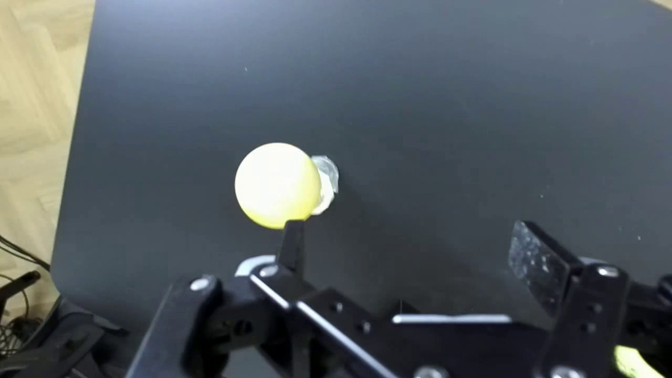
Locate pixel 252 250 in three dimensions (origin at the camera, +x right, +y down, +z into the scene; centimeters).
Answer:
(-11.9, 8.2, 53.7)

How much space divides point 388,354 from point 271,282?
0.046 metres

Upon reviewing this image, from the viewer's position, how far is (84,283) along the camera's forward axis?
61.1 centimetres

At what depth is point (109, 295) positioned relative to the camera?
0.610 m

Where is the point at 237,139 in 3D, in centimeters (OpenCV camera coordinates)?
(-12.8, -6.5, 48.8)

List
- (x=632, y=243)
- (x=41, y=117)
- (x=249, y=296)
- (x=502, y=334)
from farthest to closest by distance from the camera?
(x=41, y=117), (x=632, y=243), (x=249, y=296), (x=502, y=334)

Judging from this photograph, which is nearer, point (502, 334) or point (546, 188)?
point (502, 334)

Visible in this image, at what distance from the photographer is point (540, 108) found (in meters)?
0.417

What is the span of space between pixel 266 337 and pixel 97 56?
1.679ft

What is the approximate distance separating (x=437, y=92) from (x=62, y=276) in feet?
2.068

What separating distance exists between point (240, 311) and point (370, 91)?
36.8 centimetres

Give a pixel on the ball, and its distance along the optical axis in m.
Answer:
(277, 185), 0.317 m

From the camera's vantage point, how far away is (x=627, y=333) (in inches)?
4.44

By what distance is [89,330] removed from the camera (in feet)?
3.095

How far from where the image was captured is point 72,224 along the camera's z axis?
1.890 feet

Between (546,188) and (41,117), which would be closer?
(546,188)

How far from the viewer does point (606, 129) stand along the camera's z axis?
413mm

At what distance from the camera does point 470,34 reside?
1.332 ft
